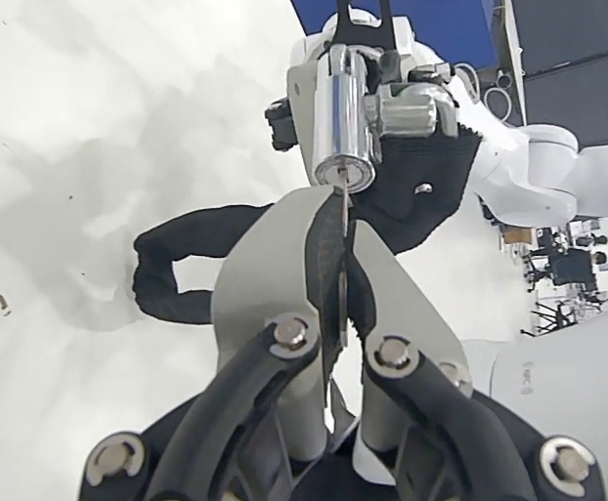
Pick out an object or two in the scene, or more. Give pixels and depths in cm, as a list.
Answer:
- silver lock (342, 125): 14.7 cm
- key (343, 313): 12.0 cm

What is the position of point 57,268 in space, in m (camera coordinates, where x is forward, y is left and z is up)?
(0.291, 0.148, -0.010)

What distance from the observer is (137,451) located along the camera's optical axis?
7.9cm

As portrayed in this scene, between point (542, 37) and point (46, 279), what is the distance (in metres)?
3.84

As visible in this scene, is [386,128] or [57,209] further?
[57,209]

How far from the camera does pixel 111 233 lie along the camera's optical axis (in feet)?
1.08

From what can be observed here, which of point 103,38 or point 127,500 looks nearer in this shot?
point 127,500

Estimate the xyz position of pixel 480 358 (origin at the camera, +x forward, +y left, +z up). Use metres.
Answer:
(0.511, -0.196, -0.121)

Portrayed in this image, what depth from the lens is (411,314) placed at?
0.329 ft

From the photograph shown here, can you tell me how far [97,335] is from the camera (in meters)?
0.31

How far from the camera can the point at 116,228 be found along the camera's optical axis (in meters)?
0.33

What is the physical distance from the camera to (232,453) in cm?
7.6

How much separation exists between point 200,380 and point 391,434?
1.015 feet

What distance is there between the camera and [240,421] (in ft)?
0.26

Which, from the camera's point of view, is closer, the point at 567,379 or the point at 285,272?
the point at 285,272

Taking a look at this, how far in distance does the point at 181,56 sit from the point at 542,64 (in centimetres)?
367.0

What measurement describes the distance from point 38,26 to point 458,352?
0.33 metres

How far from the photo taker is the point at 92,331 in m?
0.30
